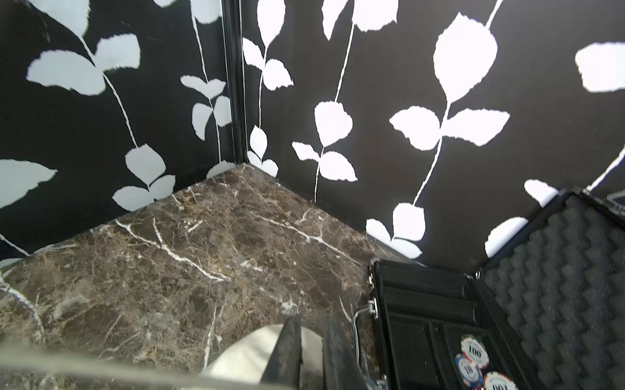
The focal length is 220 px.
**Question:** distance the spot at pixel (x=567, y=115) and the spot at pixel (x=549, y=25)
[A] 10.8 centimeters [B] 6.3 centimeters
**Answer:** [A] 10.8 centimeters

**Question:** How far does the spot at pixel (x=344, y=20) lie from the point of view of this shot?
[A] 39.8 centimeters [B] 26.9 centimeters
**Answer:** [A] 39.8 centimeters

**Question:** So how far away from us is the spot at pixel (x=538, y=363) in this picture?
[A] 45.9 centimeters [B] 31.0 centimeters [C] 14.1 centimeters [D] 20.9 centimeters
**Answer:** [B] 31.0 centimeters

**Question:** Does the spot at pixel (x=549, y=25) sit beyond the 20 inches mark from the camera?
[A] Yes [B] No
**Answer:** [B] No

